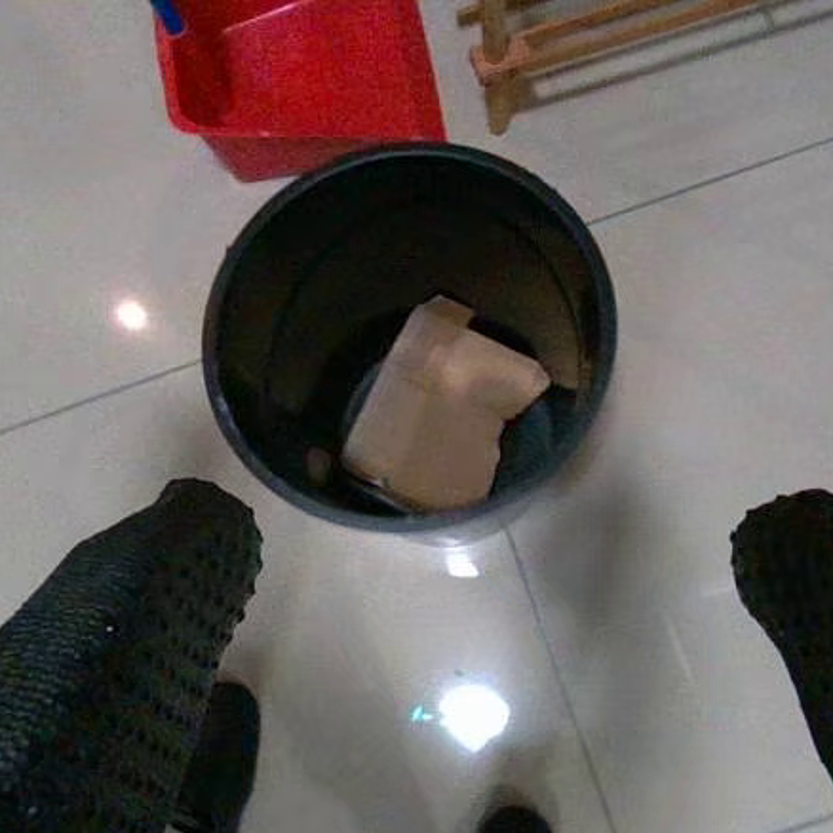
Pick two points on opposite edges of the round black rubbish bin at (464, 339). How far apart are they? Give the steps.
Actual span ~ 24.1 cm
Endpoints: (206, 339), (615, 339)
Apparent span = 615 - 206 = 409 px
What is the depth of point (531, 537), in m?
0.654
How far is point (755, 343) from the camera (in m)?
0.670
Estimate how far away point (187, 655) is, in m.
0.079
